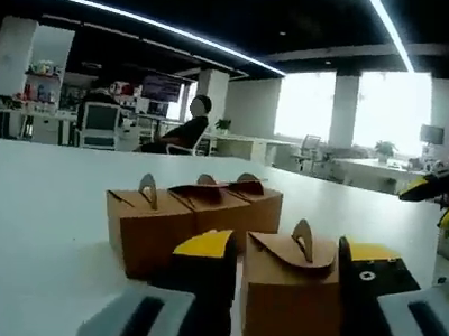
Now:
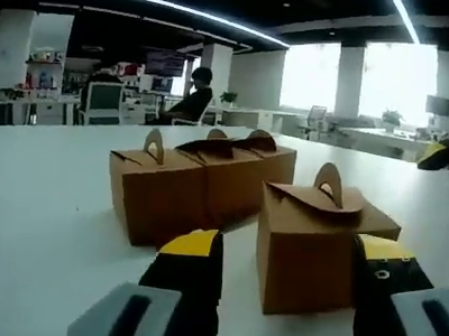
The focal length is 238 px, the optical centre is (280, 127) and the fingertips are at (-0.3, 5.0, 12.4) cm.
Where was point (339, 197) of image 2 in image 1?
[310, 253]
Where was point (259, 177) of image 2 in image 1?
[246, 222]
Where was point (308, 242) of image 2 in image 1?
[281, 291]
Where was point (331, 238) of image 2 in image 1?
[302, 288]
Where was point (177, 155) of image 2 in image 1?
[170, 197]
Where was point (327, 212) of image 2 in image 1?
[297, 266]
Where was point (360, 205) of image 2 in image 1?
[329, 260]
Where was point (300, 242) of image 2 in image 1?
[274, 291]
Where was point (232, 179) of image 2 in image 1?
[220, 224]
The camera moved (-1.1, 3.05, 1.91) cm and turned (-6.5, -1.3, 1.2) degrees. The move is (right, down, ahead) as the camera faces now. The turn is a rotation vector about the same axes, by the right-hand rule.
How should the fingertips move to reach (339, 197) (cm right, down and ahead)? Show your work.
Match in image 1: (310, 253)
Lens distortion: too large to triangulate
Depth by eye ≈ 16.8 cm
Right of the camera ≈ 4.4 cm
Down from the camera ≈ 5.3 cm
Offset = (right, down, depth) - fingertips = (4.4, 5.3, 16.8) - (-0.3, 5.0, 12.4) = (4.7, 0.3, 4.4) cm
Is that point where the fingertips would close? no
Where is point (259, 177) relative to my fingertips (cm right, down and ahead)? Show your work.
Match in image 1: (246, 222)
Lens distortion: too large to triangulate
Depth by eye ≈ 33.1 cm
Right of the camera ≈ -2.9 cm
Down from the camera ≈ 7.2 cm
Offset = (right, down, depth) - fingertips = (-2.9, 7.2, 33.1) - (-0.3, 5.0, 12.4) = (-2.6, 2.2, 20.7) cm
Is that point where the fingertips would close? no
